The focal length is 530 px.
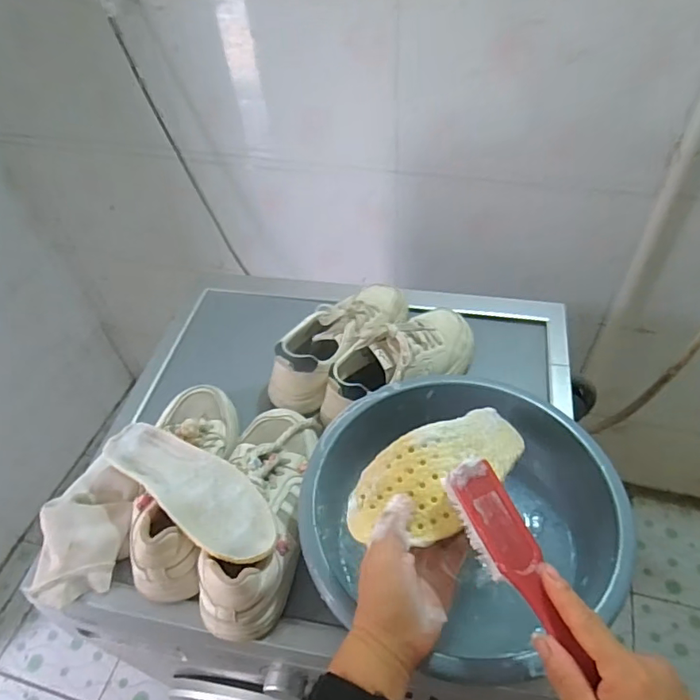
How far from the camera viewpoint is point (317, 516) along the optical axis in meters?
0.472

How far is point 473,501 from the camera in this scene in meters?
0.374

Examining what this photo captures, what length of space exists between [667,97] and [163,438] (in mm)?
880

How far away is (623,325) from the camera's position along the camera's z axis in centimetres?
110.6

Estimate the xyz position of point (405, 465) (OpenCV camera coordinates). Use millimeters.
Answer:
(44, 94, 416)

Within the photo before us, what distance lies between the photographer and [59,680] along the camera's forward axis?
1210mm

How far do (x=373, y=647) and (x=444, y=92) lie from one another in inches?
34.17

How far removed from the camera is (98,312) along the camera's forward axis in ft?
5.245

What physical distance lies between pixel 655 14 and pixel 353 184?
1.752ft

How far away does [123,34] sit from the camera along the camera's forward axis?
3.192 feet

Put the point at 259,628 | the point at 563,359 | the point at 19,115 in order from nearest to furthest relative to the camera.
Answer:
the point at 259,628 < the point at 563,359 < the point at 19,115

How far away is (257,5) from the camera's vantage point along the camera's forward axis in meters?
0.904

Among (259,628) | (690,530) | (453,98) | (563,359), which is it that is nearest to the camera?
(259,628)

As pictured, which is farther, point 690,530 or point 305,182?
point 690,530

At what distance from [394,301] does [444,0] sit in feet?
1.509

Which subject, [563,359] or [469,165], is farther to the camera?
[469,165]

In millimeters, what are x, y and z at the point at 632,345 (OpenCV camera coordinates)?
(603, -5, 1120)

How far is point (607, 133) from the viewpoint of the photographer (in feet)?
2.922

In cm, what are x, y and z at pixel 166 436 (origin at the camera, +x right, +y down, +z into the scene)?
(-20.8, 10.0, 59.0)

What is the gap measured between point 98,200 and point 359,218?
2.268 ft

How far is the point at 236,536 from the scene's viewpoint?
48.5 centimetres

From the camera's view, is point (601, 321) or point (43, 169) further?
point (43, 169)

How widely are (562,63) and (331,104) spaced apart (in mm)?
386
